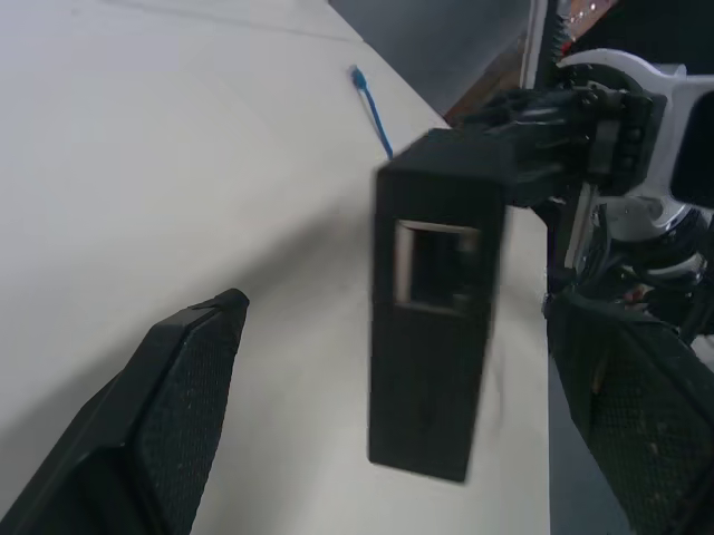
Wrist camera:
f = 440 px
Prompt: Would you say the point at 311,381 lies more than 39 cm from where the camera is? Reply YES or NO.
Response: NO.

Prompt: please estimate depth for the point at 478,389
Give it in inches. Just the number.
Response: 3.3

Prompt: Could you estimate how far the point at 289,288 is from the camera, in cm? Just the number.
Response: 21.7

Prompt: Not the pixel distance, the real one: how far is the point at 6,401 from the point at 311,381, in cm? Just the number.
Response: 10.4

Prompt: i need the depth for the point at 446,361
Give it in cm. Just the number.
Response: 8.5

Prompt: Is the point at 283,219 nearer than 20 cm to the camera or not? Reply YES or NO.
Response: NO.

